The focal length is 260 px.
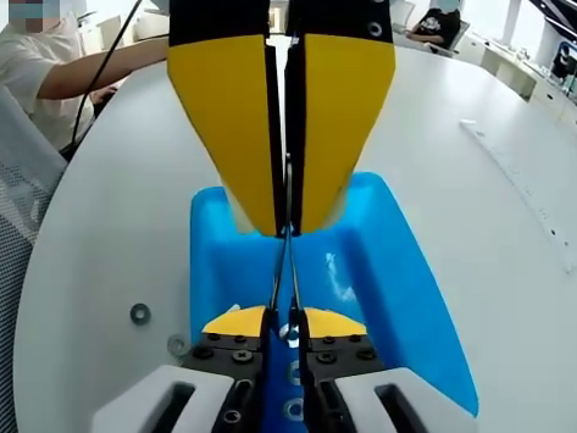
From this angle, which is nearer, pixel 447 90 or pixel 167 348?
pixel 167 348

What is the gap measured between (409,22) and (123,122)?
350.8 cm

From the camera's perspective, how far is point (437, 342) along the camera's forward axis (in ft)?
0.35

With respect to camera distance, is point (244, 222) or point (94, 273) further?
point (94, 273)

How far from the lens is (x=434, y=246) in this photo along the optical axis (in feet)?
0.62

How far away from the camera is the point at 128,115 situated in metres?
0.29

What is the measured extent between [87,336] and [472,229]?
333 millimetres

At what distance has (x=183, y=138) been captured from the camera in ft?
0.85

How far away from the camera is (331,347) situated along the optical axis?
0.254 feet

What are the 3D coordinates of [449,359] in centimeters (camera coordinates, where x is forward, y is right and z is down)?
(9.5, 7.9, 7.3)

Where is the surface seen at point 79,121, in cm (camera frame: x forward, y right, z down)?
(55.4, -63.9, -27.1)

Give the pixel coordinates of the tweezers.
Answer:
[295, 282]

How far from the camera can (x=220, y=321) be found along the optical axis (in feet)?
0.29

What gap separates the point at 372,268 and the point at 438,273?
0.202 ft

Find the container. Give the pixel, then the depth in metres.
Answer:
(412,303), 0.128 metres

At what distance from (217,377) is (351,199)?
0.454ft

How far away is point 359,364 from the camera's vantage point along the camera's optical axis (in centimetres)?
6.8

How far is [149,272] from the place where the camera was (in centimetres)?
16.5

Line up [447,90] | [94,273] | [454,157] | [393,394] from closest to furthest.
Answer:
[393,394] < [94,273] < [454,157] < [447,90]
